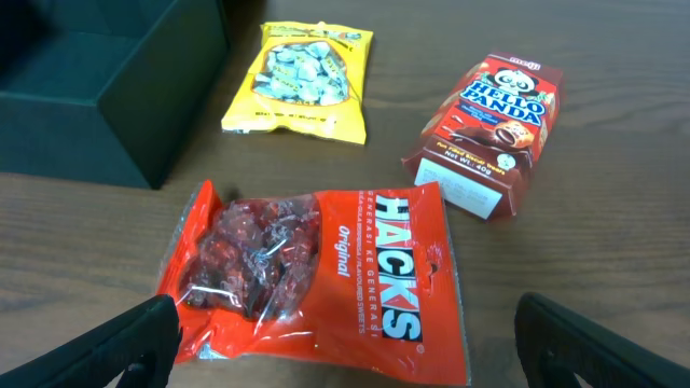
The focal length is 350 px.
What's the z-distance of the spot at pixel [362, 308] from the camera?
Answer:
6.8 in.
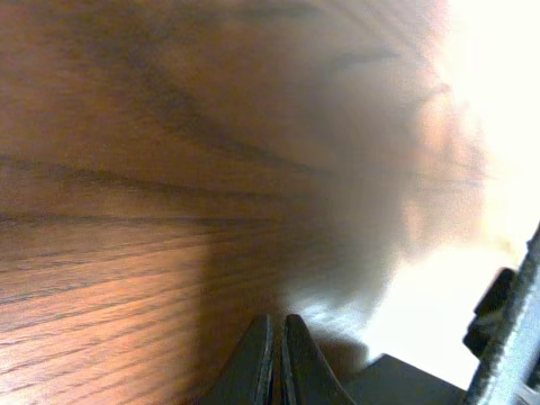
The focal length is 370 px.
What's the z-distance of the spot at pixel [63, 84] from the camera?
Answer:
3.8 in.
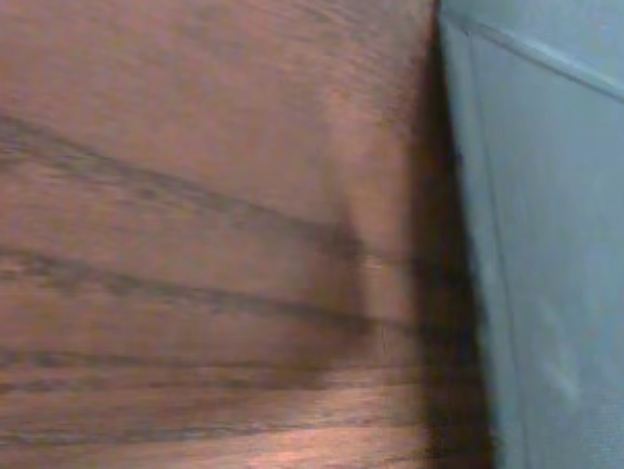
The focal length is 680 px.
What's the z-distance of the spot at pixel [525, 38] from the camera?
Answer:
4.8 in.
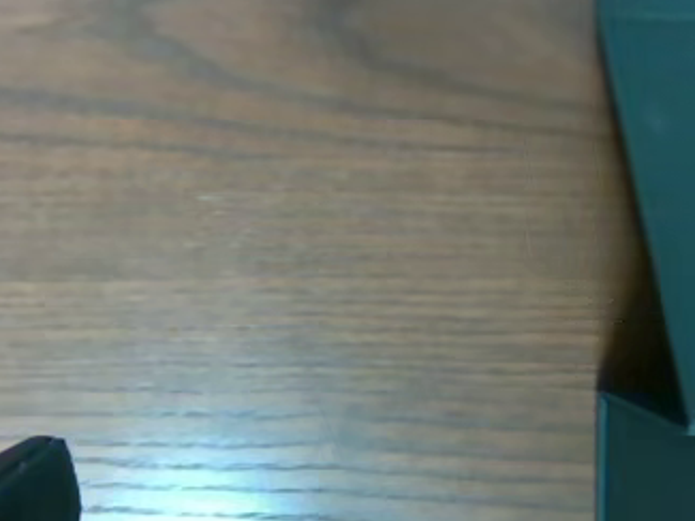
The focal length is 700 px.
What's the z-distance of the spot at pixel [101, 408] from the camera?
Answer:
11.7 in.
